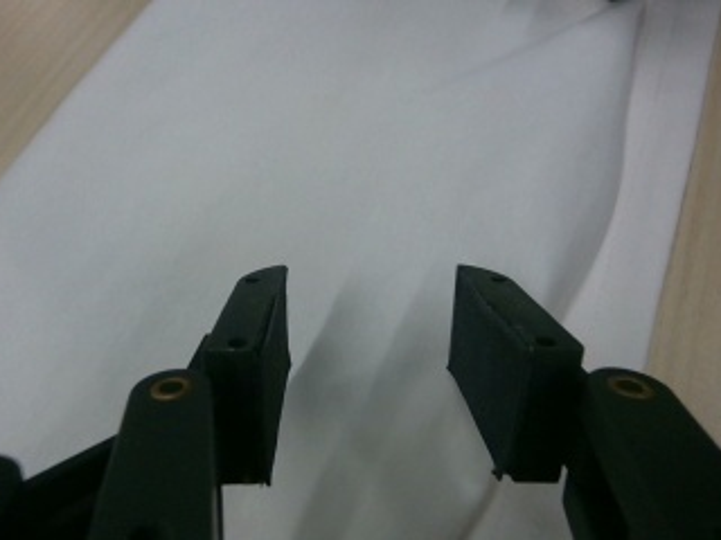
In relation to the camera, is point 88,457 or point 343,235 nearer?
point 88,457

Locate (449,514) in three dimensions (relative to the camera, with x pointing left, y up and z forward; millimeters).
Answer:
(-19, -52, 105)

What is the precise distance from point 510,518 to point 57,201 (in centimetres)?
16.8

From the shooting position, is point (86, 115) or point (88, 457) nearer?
point (88, 457)

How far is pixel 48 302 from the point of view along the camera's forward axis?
14.4 centimetres

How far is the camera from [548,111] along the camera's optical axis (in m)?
0.150

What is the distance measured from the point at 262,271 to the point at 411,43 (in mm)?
116

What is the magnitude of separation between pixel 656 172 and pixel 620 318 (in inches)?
1.76

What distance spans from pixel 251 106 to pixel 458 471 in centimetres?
13.4

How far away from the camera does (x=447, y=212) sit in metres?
0.138

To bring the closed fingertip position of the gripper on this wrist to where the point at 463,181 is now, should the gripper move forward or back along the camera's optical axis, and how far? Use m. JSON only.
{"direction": "forward", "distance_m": 0.029}

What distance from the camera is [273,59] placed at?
18.1 centimetres

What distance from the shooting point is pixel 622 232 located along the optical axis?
0.422ft

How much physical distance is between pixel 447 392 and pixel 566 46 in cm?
12.0

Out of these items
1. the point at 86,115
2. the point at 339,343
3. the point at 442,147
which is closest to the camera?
the point at 339,343

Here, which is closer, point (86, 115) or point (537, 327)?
point (537, 327)

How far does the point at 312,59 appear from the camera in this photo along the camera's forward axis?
17.7cm

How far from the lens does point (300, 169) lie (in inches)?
6.05

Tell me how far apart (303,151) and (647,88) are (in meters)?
0.105

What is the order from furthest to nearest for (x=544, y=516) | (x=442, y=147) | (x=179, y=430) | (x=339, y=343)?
1. (x=442, y=147)
2. (x=339, y=343)
3. (x=544, y=516)
4. (x=179, y=430)

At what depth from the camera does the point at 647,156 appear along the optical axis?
138mm

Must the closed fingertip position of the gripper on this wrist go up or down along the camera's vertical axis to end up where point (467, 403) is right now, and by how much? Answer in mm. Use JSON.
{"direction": "down", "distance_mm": 21}

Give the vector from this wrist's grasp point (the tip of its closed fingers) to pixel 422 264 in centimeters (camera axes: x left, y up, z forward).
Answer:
(-1.3, 0.9, 1.9)

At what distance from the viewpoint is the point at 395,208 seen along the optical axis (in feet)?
0.465

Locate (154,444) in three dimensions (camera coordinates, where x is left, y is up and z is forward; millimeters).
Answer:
(25, -21, 57)

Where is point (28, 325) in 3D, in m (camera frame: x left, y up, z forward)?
(0.101, -0.017, 0.142)

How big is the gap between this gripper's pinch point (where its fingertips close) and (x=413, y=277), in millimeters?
21
